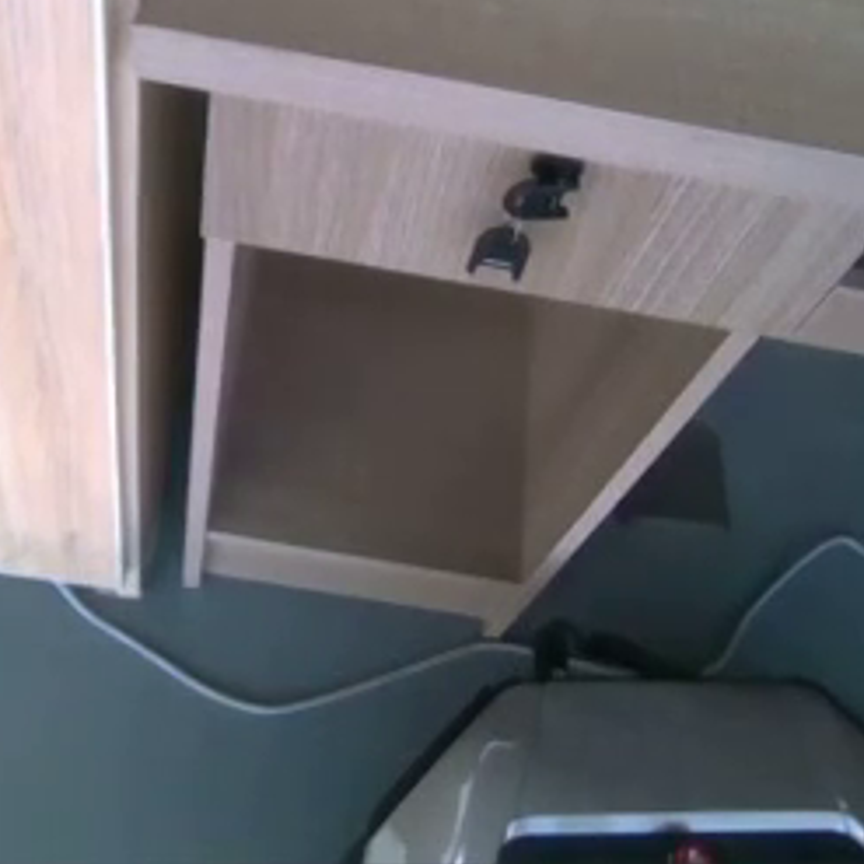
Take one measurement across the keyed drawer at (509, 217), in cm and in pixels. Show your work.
True size ≈ 28.5 cm
Endpoints: (209, 165), (840, 275)
Size in the image = √((840 - 209)² + (275 - 165)²) = 641 px
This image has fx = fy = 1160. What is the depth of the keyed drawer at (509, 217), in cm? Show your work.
Distance = focal length × true size / size in the image = 1160 × 28.5 / 641 = 51.6 cm
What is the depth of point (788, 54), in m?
0.455
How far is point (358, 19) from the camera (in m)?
0.437
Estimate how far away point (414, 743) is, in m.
0.987
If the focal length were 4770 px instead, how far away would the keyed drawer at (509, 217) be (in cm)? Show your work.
Distance = focal length × true size / size in the image = 4770 × 28.5 / 641 = 212.1 cm
